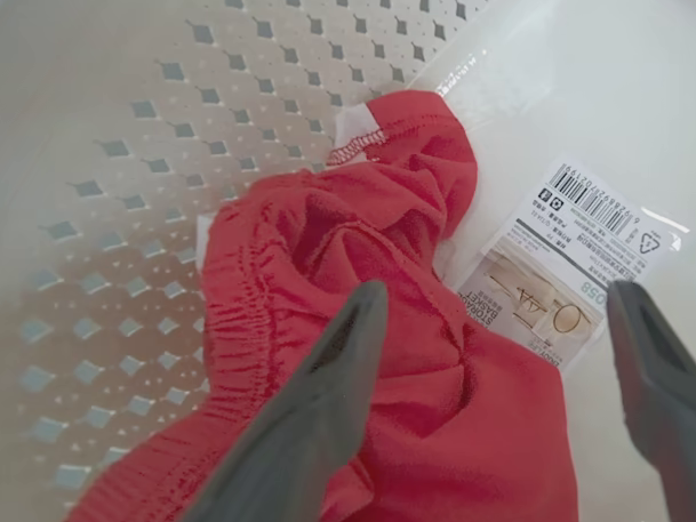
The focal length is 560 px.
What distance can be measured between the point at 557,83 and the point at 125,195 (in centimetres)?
16.4

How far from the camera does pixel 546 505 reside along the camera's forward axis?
0.439 feet

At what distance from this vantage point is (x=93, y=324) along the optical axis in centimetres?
17.7

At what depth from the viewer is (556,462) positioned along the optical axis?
0.457 ft

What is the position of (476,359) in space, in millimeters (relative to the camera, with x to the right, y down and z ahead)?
(37, 29, 159)

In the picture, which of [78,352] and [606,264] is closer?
[78,352]

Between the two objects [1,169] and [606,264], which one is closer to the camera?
[1,169]

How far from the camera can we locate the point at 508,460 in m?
0.13

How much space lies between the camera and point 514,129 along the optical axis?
0.22m

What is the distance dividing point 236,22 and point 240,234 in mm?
62

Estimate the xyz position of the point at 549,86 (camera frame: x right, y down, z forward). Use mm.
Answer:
(83, -74, 221)

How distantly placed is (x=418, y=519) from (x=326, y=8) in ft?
0.52

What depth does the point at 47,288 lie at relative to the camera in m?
0.17

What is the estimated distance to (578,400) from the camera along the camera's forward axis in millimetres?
205

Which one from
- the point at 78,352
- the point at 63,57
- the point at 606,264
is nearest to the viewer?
the point at 63,57

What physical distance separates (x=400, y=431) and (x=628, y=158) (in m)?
0.15

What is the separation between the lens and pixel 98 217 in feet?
0.57

